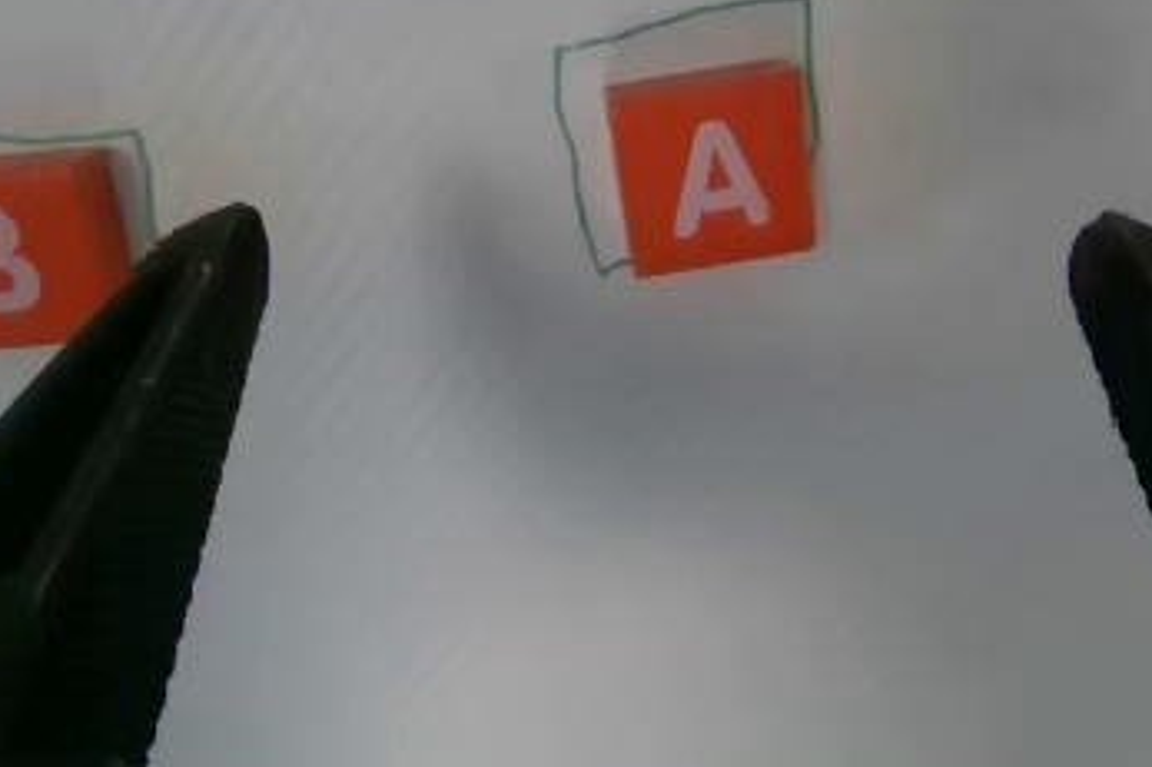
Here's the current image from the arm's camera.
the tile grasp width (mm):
29
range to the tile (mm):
167
